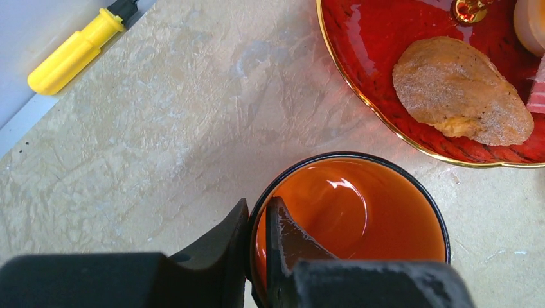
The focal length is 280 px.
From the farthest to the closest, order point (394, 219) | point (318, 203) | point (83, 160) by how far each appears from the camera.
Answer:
point (83, 160), point (318, 203), point (394, 219)

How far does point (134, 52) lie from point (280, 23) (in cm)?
10.9

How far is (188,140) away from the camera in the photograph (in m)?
0.20

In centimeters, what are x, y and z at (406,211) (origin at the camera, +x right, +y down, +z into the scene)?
(6.7, 2.8, 14.1)

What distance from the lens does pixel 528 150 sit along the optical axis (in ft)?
0.59

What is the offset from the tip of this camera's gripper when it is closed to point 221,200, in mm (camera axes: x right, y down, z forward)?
(-32, 7, 52)

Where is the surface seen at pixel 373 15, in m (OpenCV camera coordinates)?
(0.070, -0.103, 0.199)

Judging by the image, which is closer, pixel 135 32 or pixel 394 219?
pixel 394 219

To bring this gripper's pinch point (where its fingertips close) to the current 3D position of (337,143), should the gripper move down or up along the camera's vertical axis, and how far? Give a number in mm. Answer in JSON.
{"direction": "up", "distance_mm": 35}

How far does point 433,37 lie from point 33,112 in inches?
11.45

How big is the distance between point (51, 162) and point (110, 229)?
65 millimetres

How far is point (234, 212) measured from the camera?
11.8 cm

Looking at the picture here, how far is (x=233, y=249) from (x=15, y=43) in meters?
0.21

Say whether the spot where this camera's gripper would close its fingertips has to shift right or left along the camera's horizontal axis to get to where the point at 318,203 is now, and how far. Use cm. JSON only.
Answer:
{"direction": "right", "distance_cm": 3.4}

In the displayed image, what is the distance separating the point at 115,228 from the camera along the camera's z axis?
0.20m

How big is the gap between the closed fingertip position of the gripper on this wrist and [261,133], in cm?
6.7

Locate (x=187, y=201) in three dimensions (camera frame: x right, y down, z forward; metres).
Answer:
(-0.065, 0.032, 0.200)

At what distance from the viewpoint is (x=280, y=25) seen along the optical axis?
0.662 feet

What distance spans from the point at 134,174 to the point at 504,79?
26.5 centimetres

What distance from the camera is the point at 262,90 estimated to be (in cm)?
20.1

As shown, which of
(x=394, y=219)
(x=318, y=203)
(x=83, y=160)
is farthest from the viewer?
(x=83, y=160)

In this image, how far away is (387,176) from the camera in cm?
13.4

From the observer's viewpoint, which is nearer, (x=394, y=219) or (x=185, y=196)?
(x=394, y=219)

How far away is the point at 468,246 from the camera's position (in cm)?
20.2

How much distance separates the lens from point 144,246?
0.20 meters
